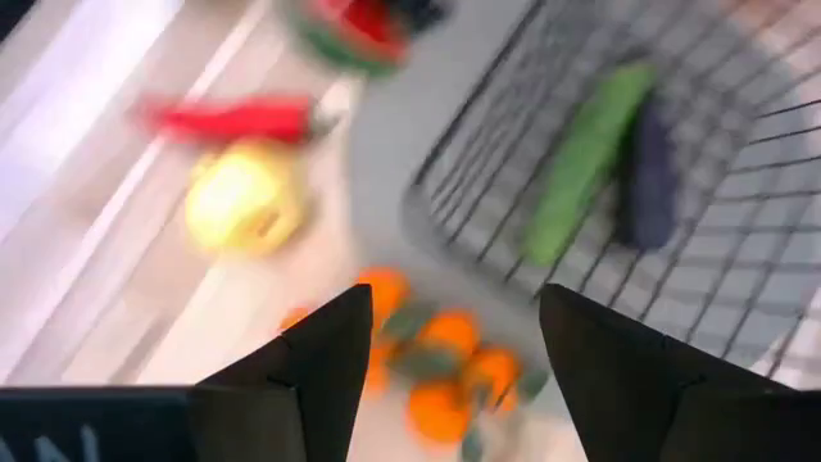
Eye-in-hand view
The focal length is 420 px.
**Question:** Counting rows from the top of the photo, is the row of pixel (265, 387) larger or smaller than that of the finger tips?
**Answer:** larger

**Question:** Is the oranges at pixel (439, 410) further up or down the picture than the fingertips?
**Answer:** down

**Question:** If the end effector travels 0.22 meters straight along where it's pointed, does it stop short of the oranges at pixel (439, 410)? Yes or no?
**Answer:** no

